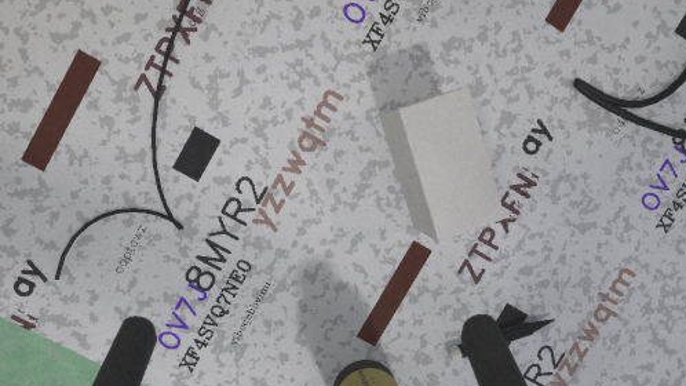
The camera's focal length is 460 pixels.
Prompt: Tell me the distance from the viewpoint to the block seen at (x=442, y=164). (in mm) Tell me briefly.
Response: 317 millimetres or so.

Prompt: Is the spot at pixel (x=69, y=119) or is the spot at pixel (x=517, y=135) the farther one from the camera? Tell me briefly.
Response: The more distant is the spot at pixel (x=517, y=135).

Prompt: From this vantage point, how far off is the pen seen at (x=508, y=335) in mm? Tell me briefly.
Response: About 389 millimetres.

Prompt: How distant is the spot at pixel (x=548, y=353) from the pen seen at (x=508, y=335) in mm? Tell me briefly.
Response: 49 millimetres

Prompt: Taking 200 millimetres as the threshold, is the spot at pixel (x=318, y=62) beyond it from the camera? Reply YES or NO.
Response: YES

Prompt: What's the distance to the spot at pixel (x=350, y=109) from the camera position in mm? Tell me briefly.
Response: Estimated at 359 millimetres.

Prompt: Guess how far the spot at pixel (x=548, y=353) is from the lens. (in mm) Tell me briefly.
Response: It's 408 millimetres away.

